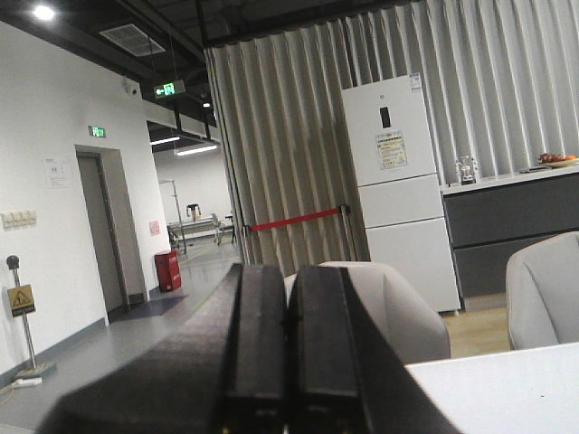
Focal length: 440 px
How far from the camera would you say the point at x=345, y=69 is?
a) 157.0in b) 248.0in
a) 157.0in

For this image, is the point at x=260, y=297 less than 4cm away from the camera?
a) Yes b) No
b) No

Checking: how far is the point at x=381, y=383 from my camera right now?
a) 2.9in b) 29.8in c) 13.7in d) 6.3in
a) 2.9in

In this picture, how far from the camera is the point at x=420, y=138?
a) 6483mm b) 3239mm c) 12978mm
b) 3239mm

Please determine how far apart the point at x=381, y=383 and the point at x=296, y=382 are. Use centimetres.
1.4cm.

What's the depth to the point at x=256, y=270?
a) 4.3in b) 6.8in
a) 4.3in

